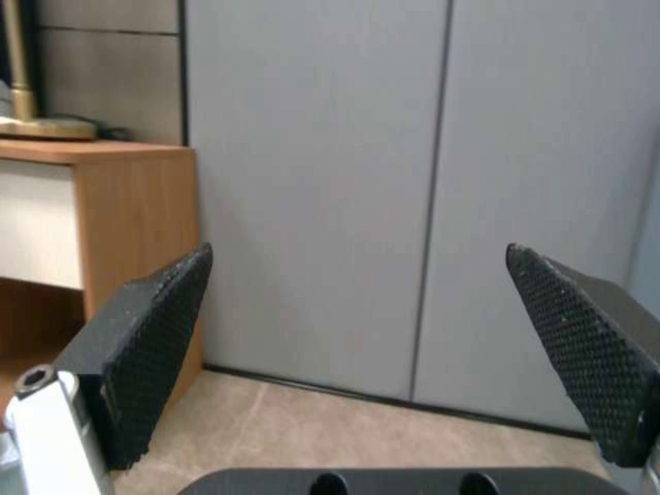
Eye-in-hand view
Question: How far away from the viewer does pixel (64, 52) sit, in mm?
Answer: 780 mm.

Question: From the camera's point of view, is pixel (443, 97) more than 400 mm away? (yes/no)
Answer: Yes.

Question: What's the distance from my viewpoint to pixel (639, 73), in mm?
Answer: 582 mm.

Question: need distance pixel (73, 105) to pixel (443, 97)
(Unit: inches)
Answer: 33.9 in.

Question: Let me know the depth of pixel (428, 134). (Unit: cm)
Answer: 67.1 cm.

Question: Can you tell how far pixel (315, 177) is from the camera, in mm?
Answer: 732 mm.

